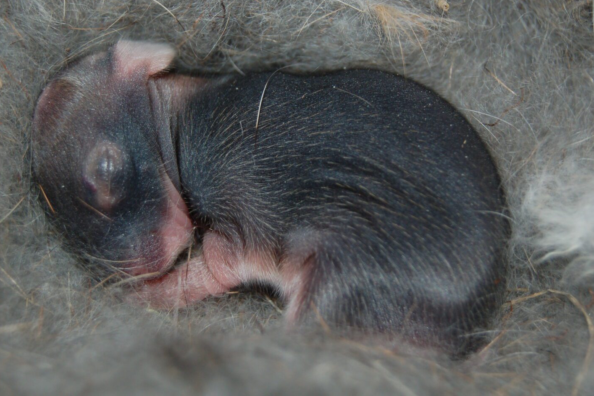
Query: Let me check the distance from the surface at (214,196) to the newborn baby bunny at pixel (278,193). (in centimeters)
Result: roughly 1.2 centimeters
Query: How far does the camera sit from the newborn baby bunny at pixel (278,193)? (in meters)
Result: roughly 0.097 meters
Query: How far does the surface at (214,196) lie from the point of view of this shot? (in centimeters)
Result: roughly 10.2 centimeters
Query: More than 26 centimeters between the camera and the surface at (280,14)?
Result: no
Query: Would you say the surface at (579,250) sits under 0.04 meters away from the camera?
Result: no
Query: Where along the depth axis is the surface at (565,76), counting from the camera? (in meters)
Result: roughly 0.102 meters
